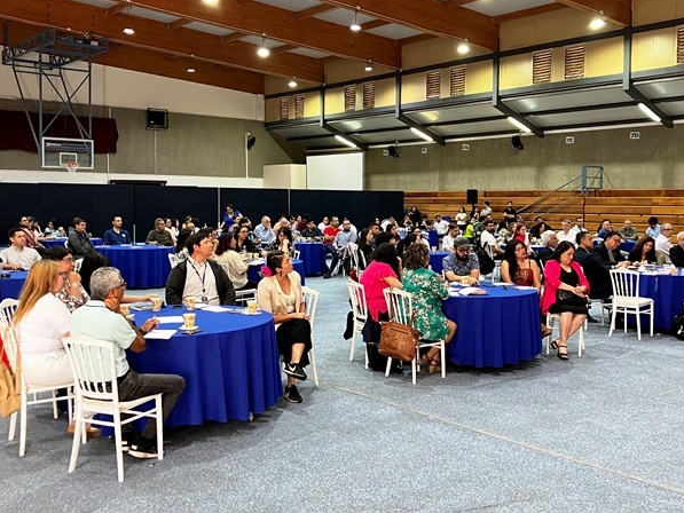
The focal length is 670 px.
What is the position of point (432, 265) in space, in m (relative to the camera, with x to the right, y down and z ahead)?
(1.55, 0.15, 11.36)

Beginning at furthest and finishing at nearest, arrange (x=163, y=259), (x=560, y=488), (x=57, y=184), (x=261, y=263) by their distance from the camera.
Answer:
(x=57, y=184), (x=163, y=259), (x=261, y=263), (x=560, y=488)

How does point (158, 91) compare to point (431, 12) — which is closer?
point (431, 12)

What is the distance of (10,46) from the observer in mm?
16643

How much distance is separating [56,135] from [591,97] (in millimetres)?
13705

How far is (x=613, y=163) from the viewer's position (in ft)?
52.6

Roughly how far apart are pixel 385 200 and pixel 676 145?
8.38 metres

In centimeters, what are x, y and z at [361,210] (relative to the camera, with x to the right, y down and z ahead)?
(60, -142, 2030)

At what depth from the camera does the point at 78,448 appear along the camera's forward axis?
3.53m

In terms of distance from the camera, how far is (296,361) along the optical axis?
15.8ft

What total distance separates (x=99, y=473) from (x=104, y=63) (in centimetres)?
1738

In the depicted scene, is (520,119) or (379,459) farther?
(520,119)

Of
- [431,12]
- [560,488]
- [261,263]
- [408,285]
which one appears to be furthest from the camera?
[431,12]

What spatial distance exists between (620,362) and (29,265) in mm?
6238

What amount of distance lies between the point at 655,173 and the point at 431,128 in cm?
638

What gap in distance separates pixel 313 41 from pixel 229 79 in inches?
284

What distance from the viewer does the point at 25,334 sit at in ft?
12.1

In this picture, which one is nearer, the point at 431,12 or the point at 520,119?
the point at 431,12

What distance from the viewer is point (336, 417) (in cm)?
436

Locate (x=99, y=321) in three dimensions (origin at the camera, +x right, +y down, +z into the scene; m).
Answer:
(-1.24, 0.33, 3.47)

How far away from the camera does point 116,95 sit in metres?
19.1

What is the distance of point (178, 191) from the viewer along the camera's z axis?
57.7 feet

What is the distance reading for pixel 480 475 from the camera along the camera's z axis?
11.2 feet
